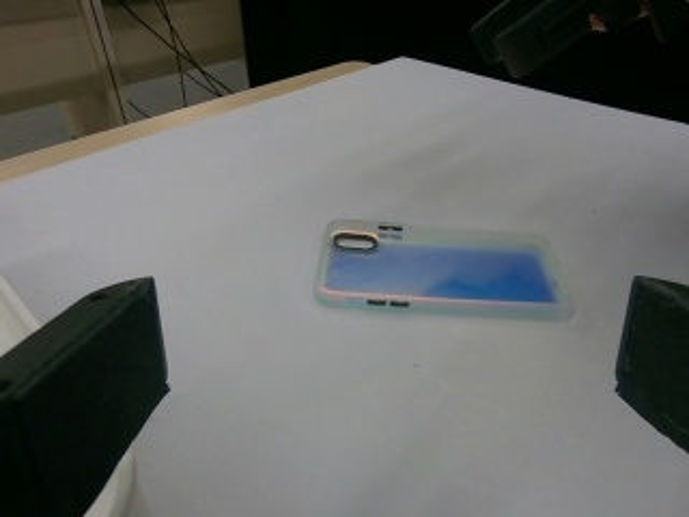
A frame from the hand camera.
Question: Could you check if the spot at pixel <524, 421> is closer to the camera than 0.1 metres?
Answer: Nope.

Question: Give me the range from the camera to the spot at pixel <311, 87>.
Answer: ~0.586 metres.

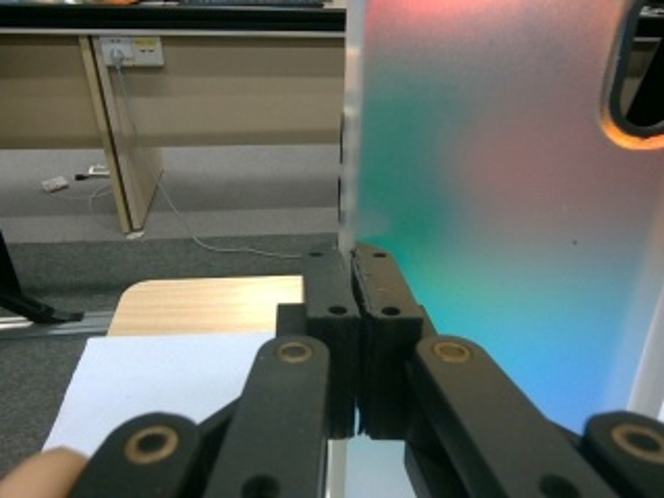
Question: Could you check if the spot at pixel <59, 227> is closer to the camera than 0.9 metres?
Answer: Nope.

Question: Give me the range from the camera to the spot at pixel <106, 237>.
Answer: ~1.652 metres.

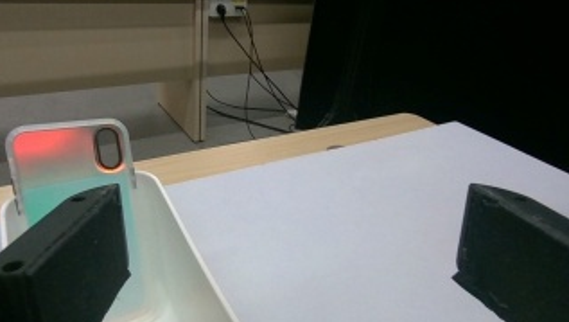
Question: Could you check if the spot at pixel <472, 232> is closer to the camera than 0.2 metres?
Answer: Yep.

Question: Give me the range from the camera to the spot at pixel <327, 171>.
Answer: ~0.506 metres.

